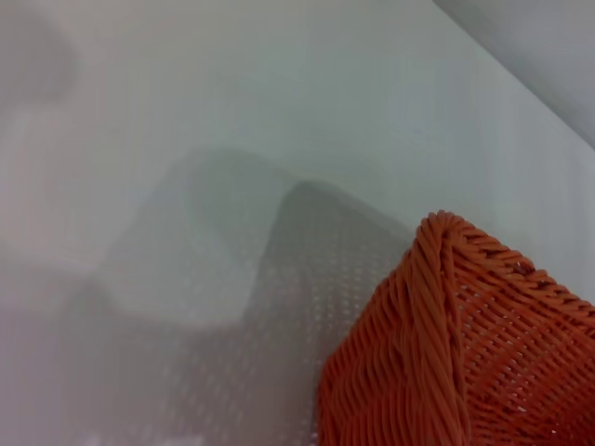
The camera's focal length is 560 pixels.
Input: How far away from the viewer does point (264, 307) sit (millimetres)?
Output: Estimated at 240 millimetres.
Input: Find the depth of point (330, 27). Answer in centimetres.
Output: The depth is 31 centimetres.
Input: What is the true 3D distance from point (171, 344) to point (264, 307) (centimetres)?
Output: ~5 centimetres
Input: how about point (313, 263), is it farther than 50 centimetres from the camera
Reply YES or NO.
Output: NO
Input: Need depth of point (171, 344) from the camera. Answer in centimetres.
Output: About 21 centimetres.
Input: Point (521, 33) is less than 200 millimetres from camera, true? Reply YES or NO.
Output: NO
